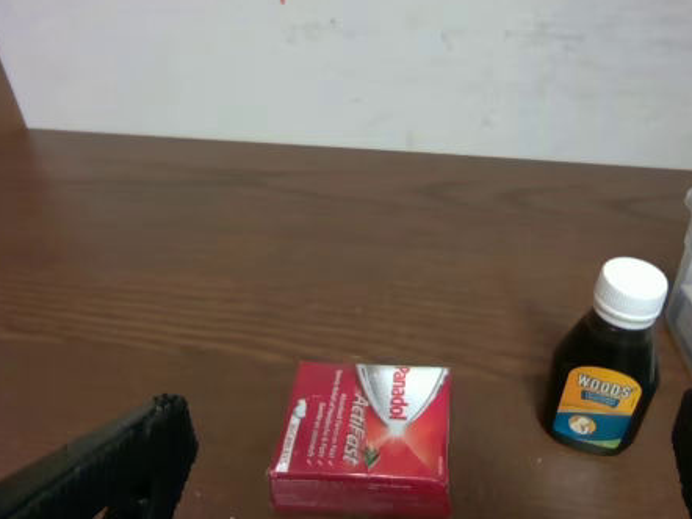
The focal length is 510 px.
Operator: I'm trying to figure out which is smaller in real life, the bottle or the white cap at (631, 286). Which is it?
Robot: the white cap
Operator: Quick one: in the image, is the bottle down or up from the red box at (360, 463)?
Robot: up
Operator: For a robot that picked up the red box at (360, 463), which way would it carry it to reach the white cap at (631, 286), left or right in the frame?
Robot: right
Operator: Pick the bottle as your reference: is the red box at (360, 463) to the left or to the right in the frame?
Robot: left
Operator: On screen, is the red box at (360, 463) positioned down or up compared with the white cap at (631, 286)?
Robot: down
